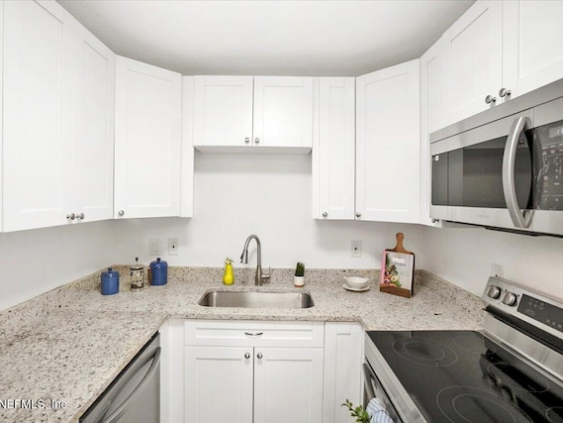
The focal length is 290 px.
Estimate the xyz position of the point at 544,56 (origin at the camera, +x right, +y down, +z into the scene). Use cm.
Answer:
(77, -45, 88)

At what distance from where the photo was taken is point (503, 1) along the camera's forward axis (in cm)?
105

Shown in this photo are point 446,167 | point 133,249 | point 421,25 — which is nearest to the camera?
point 446,167

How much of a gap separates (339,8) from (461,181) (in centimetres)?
94

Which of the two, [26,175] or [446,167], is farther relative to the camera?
[446,167]

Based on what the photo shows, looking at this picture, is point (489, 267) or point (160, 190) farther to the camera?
point (160, 190)

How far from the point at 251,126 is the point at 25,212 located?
48.5 inches

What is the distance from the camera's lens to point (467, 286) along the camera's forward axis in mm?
1669

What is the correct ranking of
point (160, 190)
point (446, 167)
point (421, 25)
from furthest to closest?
point (160, 190) → point (421, 25) → point (446, 167)

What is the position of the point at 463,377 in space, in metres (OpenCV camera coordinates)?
(0.64, 0.59, 1.05)

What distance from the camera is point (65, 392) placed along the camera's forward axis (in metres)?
0.88

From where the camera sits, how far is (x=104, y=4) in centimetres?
132

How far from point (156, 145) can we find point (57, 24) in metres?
0.71

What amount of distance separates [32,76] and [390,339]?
1.79 meters

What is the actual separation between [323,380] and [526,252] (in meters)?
1.15

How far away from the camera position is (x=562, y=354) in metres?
1.02

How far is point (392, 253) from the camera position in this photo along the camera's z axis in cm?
193

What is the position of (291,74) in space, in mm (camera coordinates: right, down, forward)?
(66, -938, 2006)

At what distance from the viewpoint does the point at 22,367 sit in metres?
1.01

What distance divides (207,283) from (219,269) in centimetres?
13

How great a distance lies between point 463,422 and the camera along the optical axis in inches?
32.9

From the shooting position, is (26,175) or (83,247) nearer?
(26,175)

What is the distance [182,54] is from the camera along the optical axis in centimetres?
175
